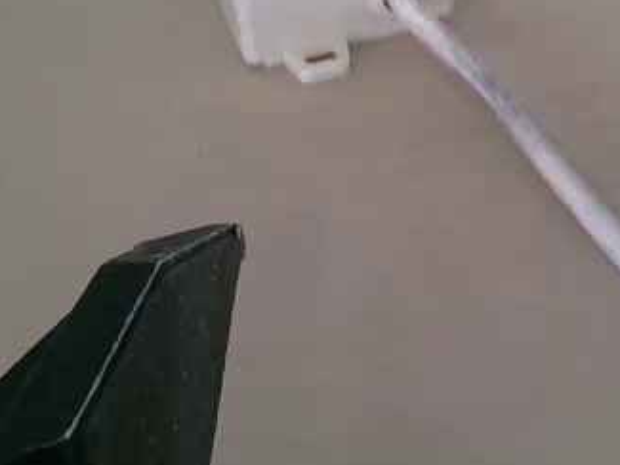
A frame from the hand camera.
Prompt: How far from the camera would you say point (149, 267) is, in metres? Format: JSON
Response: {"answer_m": 0.078}

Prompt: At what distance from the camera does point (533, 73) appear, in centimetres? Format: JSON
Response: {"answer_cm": 19.7}

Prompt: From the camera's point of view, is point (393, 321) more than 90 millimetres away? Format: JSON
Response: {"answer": true}

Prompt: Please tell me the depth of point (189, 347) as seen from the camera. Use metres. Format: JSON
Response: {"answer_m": 0.083}

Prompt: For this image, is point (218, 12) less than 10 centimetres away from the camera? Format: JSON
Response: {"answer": false}

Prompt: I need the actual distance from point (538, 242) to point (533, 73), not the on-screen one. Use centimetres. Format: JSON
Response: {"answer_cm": 5.7}

